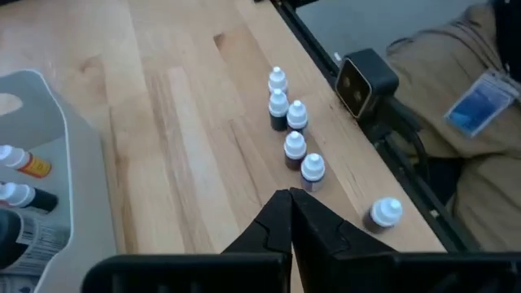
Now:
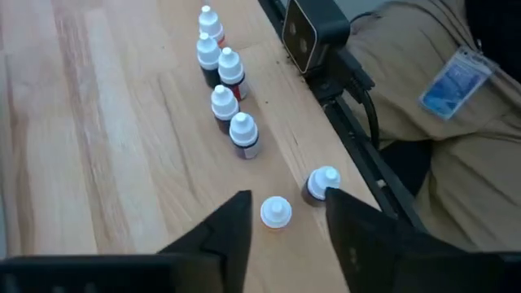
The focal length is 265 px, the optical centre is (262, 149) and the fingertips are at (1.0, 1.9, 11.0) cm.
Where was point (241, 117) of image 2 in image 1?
[314, 157]
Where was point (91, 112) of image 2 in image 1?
[177, 154]
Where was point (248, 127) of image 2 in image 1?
[319, 165]
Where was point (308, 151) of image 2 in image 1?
[364, 185]
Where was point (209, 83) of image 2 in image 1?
[274, 127]
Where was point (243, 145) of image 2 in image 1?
[312, 180]
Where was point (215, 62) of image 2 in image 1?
[283, 111]
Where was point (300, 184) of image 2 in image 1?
[360, 213]
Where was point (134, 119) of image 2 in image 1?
[213, 159]
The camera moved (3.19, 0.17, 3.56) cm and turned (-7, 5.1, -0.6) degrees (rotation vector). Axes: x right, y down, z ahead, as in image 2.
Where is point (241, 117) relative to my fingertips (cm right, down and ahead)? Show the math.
In image 1: (314, 157)
Lens distortion: small
Corrected for the turn = (314, 157) rotated by (7, -5.1, 0.6) degrees = (290, 125)
Disparity in x = 290 − 241 = 49 px
Pixels from centre = 290 − 262 = 28 px
Depth = (focal length × move right − pixels from centre × move ahead) ÷ disparity = (265 × 3.19 − 28 × 3.56) ÷ 49 = (845.35 − 99.68) ÷ 49 = 745.67 ÷ 49 = 15.2 cm
Right of the camera = (x − centre x) × depth ÷ focal length = (241 − 262) × 15.2 ÷ 265 = -1.2 cm
Down from the camera = (y − centre y) × depth ÷ focal length = (117 − 149) × 15.2 ÷ 265 = -1.8 cm
From the fingertips = (right, down, depth) − fingertips = (-1.2, -1.8, 15.2) − (1.0, 1.9, 11.0) = (-2.2, -3.7, 4.2) cm
Between the fingers? no
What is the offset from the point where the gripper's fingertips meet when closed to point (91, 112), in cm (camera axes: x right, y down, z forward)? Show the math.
In image 1: (177, 154)
Lens distortion: small
Corrected for the turn = (177, 154) rotated by (7, -5.1, 0.6) degrees = (150, 120)
Disparity in x = 150 − 91 = 59 px
Pixels from centre = 150 − 262 = -112 px
Depth = (focal length × move right − pixels from centre × move ahead) ÷ disparity = (265 × 3.19 − (-112) × 3.56) ÷ 59 = (845.35 − (-398.72)) ÷ 59 = 1244.07 ÷ 59 = 21.1 cm
Right of the camera ≈ -13.8 cm
Down from the camera ≈ -2.9 cm
From the fingertips = (right, down, depth) − fingertips = (-13.8, -2.9, 21.1) − (1.0, 1.9, 11.0) = (-14.8, -4.8, 10.1) cm
Between the fingers? no
